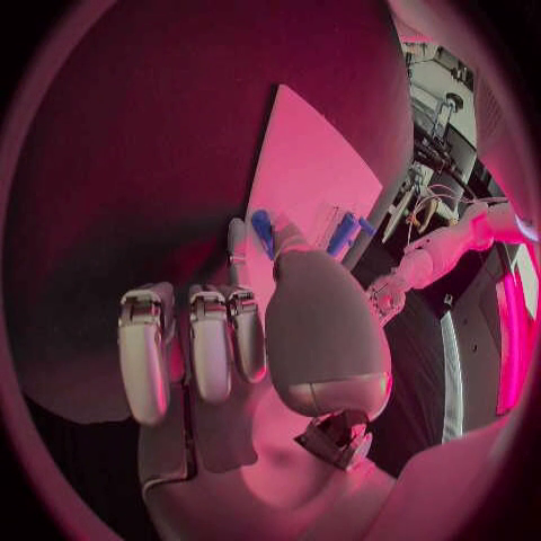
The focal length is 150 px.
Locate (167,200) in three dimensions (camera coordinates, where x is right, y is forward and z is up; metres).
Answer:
(-0.061, 0.078, 0.034)

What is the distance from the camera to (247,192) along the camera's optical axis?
0.371 feet

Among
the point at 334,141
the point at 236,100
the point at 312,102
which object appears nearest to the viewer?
the point at 236,100

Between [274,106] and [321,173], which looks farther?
[321,173]

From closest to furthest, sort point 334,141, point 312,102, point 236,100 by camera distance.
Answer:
1. point 236,100
2. point 312,102
3. point 334,141

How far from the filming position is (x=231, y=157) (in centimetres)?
8.9

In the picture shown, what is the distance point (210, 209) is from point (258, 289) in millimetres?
123

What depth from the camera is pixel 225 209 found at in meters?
0.11

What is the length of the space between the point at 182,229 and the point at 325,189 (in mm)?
160

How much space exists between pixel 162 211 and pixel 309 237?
181 mm

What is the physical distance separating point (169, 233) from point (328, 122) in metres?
0.16

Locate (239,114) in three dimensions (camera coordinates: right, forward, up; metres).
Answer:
(-0.017, 0.074, 0.075)

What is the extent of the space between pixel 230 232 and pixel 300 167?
0.08 m

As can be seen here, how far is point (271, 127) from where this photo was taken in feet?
0.30

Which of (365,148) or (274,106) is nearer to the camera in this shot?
(274,106)

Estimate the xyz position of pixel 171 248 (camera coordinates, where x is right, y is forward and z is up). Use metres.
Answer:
(-0.069, 0.098, 0.012)

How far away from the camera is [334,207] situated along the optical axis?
7.94 inches

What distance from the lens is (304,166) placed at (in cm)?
12.9

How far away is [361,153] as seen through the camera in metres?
0.17

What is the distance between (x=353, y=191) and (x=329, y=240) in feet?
0.27

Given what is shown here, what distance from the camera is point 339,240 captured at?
0.703 feet

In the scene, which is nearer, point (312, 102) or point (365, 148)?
point (312, 102)

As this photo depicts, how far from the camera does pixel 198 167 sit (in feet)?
0.26
